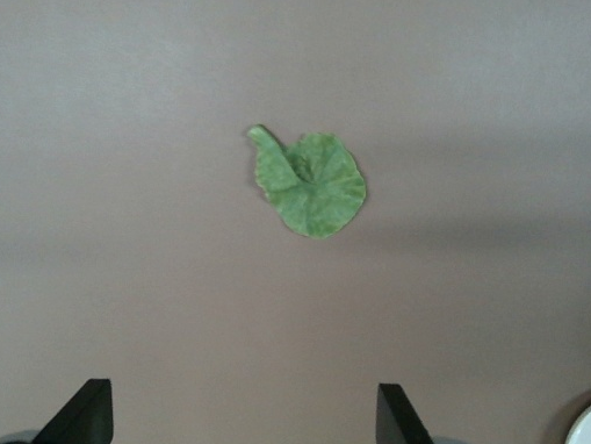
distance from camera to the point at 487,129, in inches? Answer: It's about 19.7 in away.
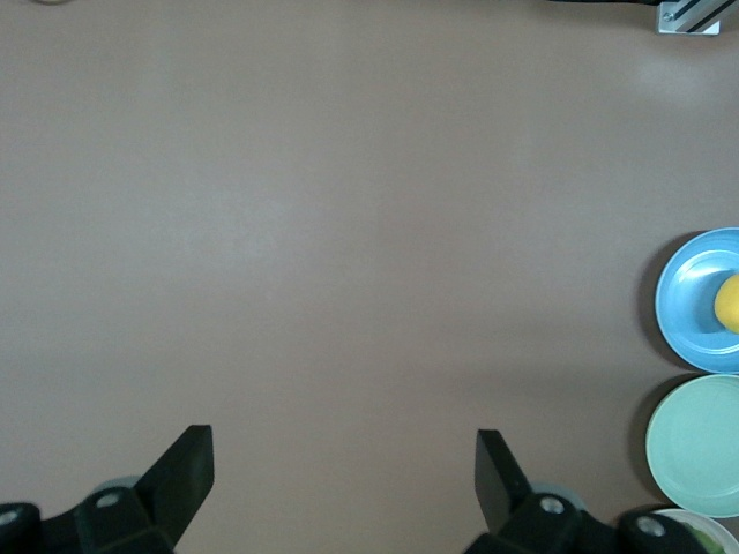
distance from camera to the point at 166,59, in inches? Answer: It's about 24.4 in away.
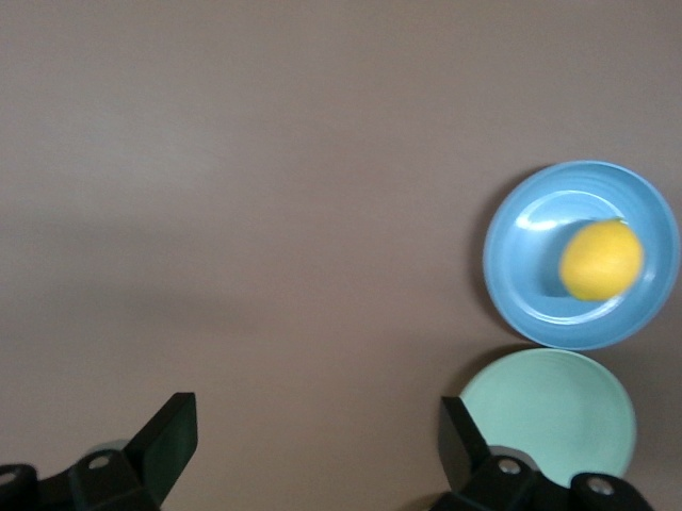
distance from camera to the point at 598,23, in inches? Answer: It's about 16.6 in away.
